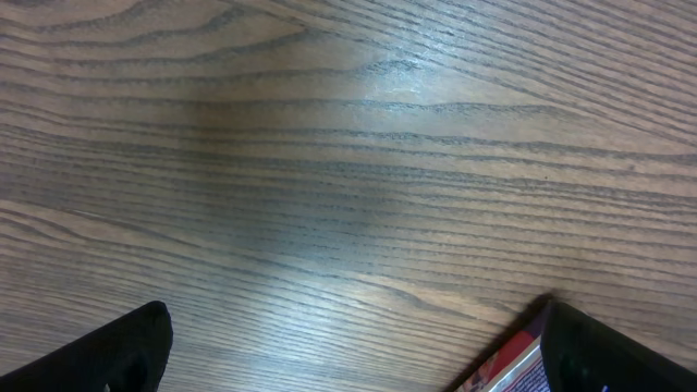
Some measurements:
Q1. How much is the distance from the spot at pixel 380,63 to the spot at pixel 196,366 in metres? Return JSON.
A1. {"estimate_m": 0.214}

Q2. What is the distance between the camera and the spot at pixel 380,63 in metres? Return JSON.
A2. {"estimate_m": 0.173}

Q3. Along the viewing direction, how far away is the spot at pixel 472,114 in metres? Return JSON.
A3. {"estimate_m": 0.185}

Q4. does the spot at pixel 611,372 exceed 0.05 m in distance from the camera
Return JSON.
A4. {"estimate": true}

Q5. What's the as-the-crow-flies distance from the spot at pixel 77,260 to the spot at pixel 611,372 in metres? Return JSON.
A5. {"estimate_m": 0.240}

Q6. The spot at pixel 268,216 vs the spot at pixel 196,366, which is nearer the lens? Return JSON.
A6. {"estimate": "spot at pixel 268,216"}

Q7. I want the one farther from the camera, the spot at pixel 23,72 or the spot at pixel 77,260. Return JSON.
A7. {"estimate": "spot at pixel 77,260"}

